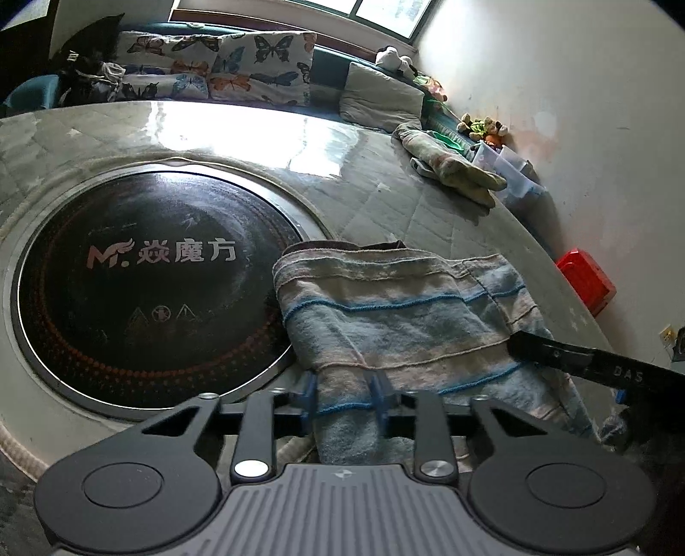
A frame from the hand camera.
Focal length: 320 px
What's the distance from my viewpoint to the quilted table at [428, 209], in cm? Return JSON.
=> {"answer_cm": 40.4}
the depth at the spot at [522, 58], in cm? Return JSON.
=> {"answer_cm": 145.2}
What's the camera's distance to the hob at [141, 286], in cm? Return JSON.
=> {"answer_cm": 17.6}
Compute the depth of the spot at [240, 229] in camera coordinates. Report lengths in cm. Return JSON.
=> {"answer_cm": 24.4}
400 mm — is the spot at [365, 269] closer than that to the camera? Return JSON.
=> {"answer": true}
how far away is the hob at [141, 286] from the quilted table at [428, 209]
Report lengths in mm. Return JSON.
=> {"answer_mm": 351}
